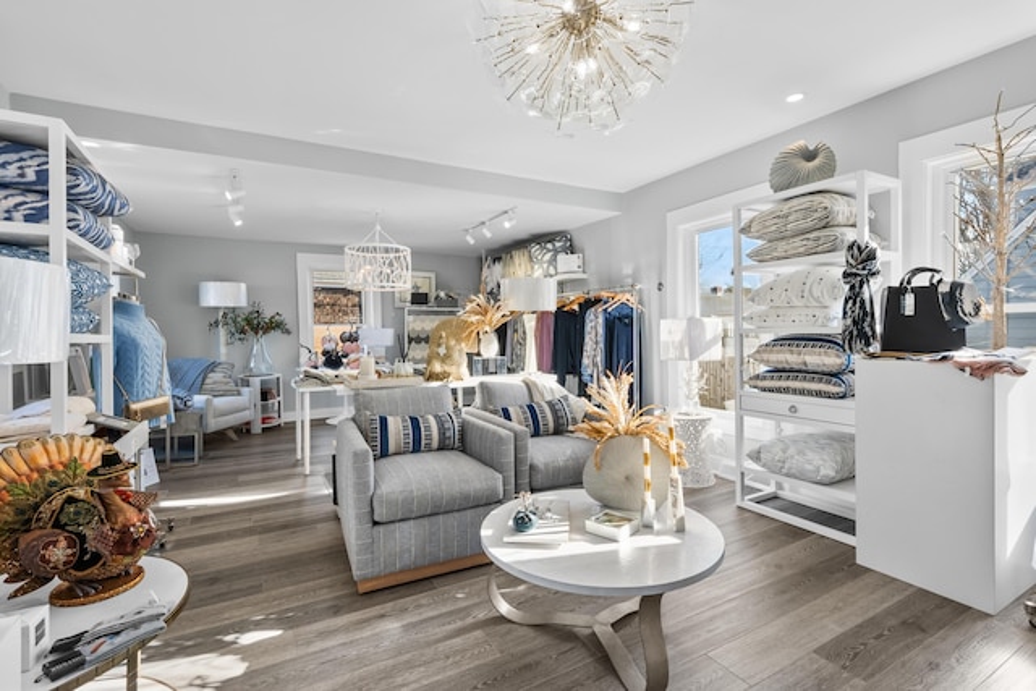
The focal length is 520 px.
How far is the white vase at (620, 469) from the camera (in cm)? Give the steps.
Edges: (582, 474), (669, 474)
Physical size ≈ 32.4 cm
Size in the image = 669 - 582 = 87 px
Depth = focal length · physical size / size in the image = 520 · 32.4 / 87 = 193.7 cm
